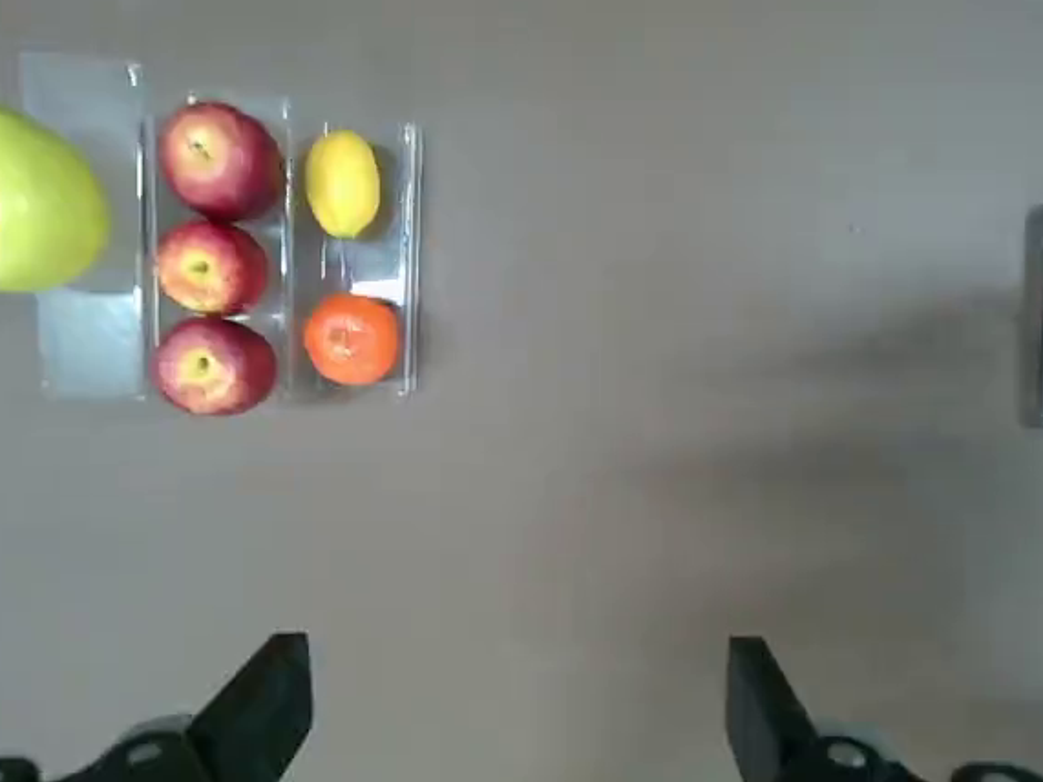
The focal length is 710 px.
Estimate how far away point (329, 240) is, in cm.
62.2
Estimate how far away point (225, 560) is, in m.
0.677
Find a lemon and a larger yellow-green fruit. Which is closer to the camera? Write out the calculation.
Lemon: pixel (340, 165), depth ≈ 55.0 cm
Larger yellow-green fruit: pixel (39, 201), depth ≈ 42.2 cm
Depths: 42.2 < 55.0
Closer: larger yellow-green fruit
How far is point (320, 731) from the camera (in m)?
0.701
